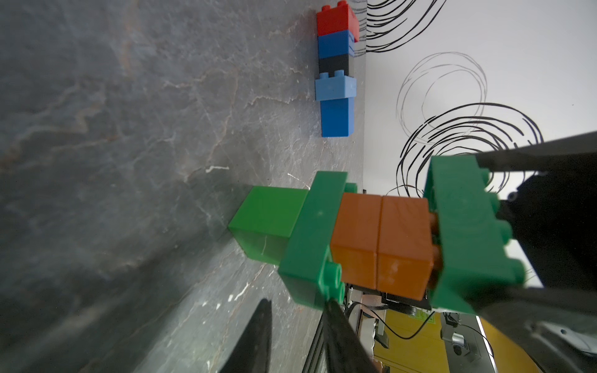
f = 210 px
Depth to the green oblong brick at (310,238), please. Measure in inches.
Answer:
3.7
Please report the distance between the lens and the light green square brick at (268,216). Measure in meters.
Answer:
0.111
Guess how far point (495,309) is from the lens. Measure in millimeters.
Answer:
71
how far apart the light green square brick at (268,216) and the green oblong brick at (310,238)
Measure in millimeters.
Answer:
28
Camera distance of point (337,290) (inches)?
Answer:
3.6
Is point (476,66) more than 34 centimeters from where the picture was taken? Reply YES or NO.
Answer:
YES
